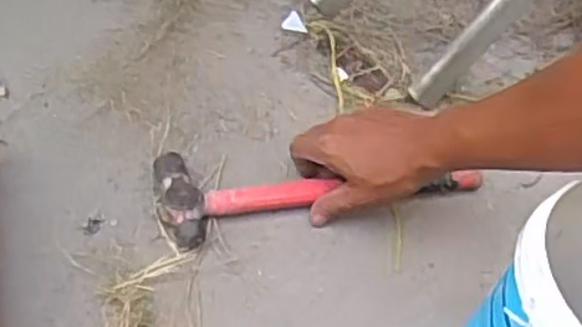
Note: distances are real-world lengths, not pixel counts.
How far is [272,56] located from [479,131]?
0.318m

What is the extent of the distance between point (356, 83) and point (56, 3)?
321 millimetres

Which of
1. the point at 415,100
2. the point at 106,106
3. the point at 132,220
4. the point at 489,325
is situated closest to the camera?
the point at 489,325

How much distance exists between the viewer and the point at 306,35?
32.29 inches

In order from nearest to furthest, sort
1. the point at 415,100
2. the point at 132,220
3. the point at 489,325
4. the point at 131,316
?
the point at 489,325 < the point at 131,316 < the point at 132,220 < the point at 415,100

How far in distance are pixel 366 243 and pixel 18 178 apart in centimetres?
30.9

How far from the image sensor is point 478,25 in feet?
2.488

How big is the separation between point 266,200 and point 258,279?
2.92 inches

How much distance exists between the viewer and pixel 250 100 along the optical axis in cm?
75.5

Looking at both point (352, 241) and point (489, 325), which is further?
point (352, 241)

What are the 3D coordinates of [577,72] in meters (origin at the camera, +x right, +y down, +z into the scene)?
(0.172, -0.054, 0.462)

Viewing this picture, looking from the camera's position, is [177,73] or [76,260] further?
[177,73]

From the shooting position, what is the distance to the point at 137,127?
0.696 m

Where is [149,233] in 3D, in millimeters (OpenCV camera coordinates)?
(-120, 59, 631)

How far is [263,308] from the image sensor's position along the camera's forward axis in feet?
1.972

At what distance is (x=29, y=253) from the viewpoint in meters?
0.598

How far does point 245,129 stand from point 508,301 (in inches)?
13.02

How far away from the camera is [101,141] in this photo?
0.681 meters

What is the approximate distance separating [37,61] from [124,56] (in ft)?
0.274

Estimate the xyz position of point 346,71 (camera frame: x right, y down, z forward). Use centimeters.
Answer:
(5.8, -9.7, 79.7)

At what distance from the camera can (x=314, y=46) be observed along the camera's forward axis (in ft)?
2.672

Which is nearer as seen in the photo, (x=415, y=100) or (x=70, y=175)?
(x=70, y=175)

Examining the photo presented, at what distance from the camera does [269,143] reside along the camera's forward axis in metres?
0.724
